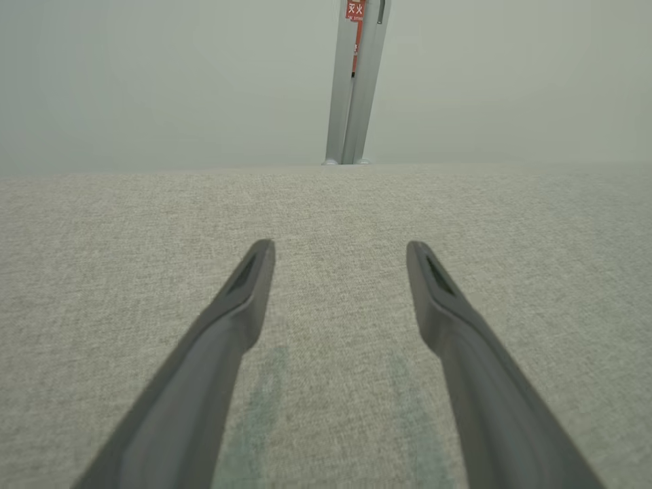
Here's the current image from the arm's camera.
How far from the camera would you say the bench at (32, 272) is? Answer in centimeters. Answer in a sentence.
It's about 16 centimeters away.
Could you tell me how far apart the spot at (322, 55) and the bench at (32, 272) really are? Answer in centimeters. Tell me briefly.
About 49 centimeters apart.
is the spot at (121, 375) closer than 20 centimeters to the camera
yes
Estimate the true distance between the spot at (388, 330) and the spot at (35, 79). Answer in centimeters. Answer in a sentence.
My estimate is 58 centimeters.
How far is the spot at (388, 330) from where the picture was taken? Answer in centimeters. Tell me briefly.
Around 15 centimeters.
What distance separates the spot at (35, 79) from the camera? Answer in centimeters. Tell me briefly.
Around 43 centimeters.
What's the as-the-crow-flies distance from the spot at (117, 28) to the spot at (322, 427)? Answer in centimeters. Tell me briefly.
54 centimeters
